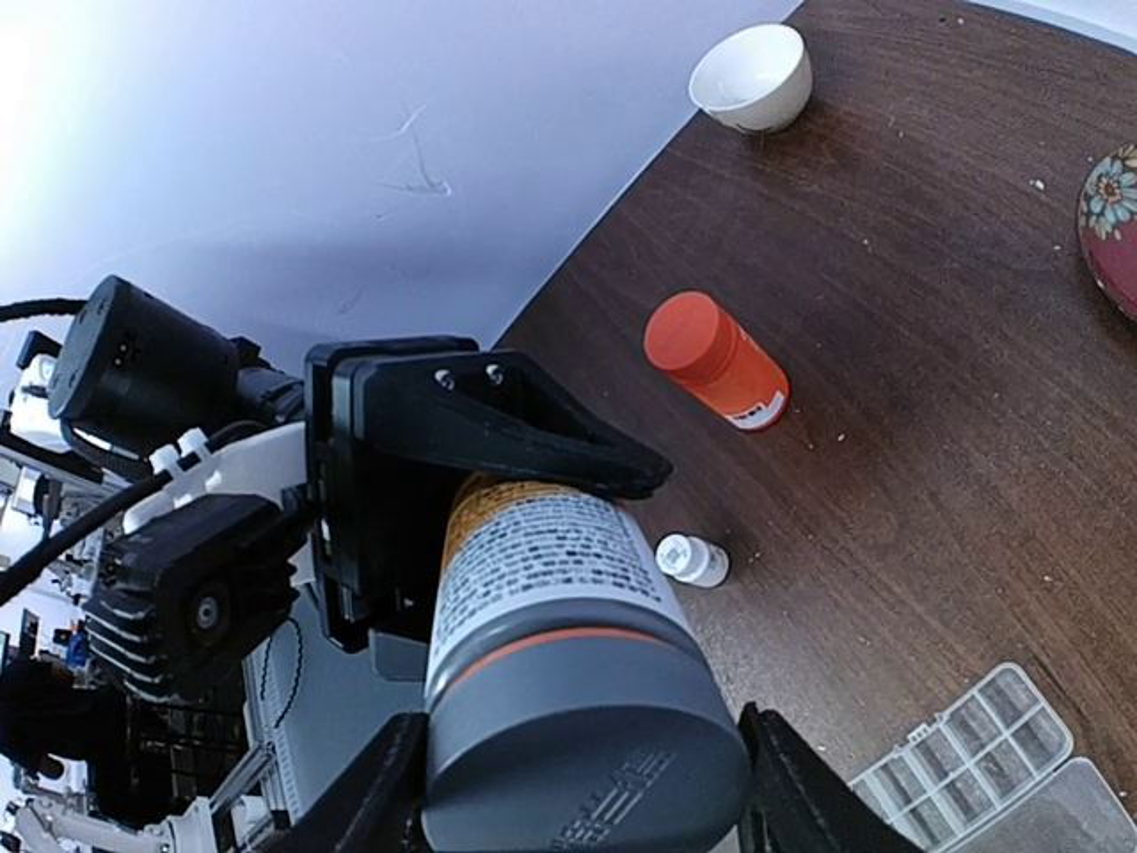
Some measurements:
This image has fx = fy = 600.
Is the orange-red bottle too big across to fit between gripper fingers set to 26 millimeters? Reply YES or NO.
YES
Using the wrist camera's axes, express the position of the orange-red bottle at (693, 342) relative to the small cup at (771, 61) as left/right, up/down and forward/back distances. Measure in mm.
Left by 113 millimeters / down by 285 millimeters / back by 130 millimeters
